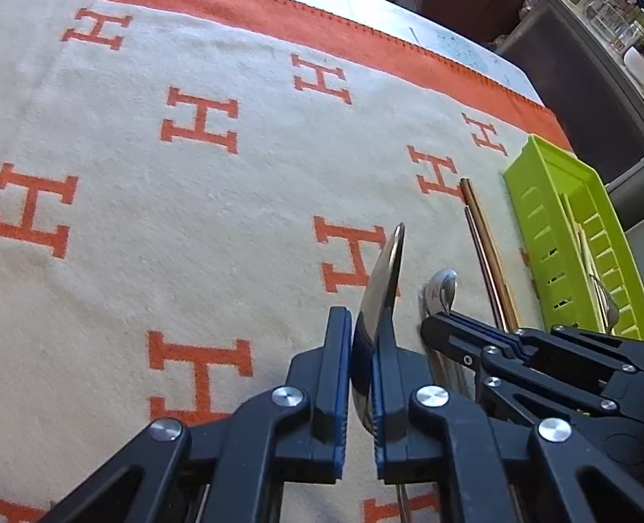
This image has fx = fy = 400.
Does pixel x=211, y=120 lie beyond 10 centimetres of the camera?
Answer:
Yes
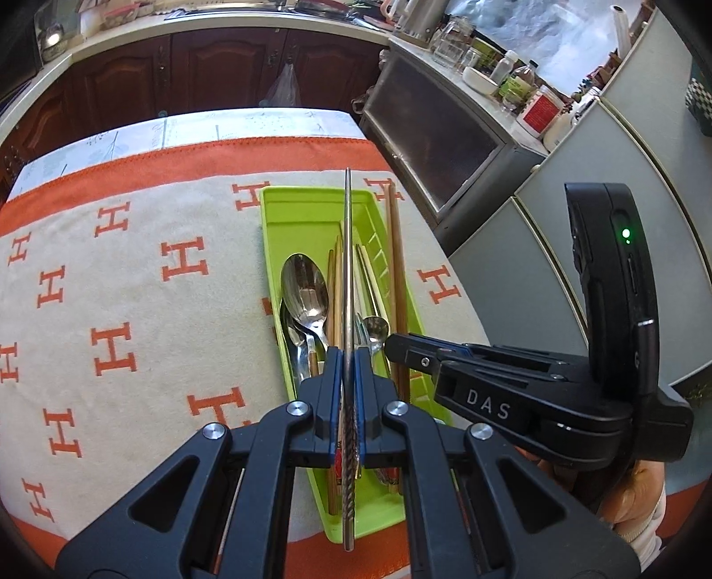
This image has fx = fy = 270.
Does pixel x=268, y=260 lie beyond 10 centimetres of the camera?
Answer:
Yes
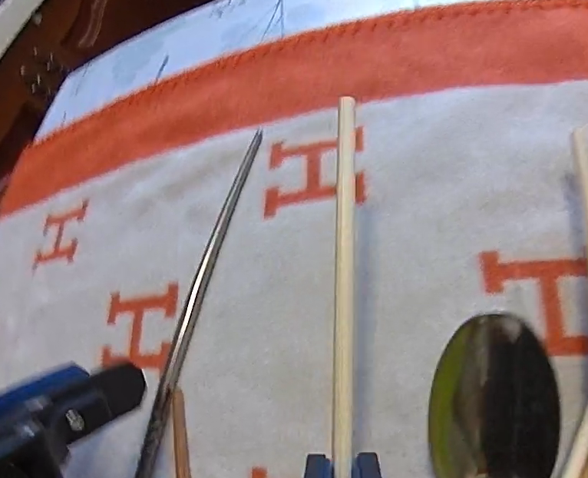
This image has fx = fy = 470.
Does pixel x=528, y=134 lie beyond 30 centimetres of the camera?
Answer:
No
